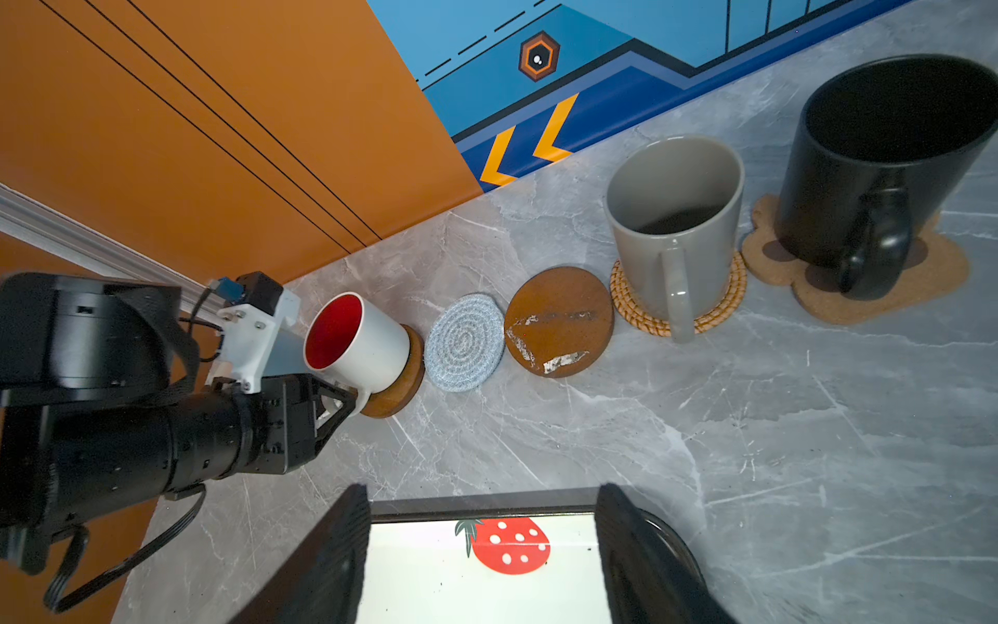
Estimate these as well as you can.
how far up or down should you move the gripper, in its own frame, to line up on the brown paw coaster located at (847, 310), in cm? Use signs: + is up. -2.8
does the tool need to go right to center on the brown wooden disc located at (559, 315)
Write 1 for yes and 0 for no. 1
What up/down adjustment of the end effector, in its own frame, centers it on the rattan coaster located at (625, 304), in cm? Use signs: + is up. -6.0
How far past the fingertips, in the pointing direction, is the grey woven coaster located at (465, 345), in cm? 26.3
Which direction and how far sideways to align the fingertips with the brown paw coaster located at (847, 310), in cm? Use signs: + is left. -25.5
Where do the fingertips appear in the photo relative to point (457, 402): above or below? below
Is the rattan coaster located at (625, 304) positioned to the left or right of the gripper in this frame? right
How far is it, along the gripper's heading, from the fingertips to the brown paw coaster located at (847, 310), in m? 0.152
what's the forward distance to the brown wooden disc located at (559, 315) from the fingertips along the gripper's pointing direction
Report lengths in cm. 23.8
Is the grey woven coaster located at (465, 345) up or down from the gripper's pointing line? down
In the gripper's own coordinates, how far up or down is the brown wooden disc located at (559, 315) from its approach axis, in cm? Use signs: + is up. -7.7
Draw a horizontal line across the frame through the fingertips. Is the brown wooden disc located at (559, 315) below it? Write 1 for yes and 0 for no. 0
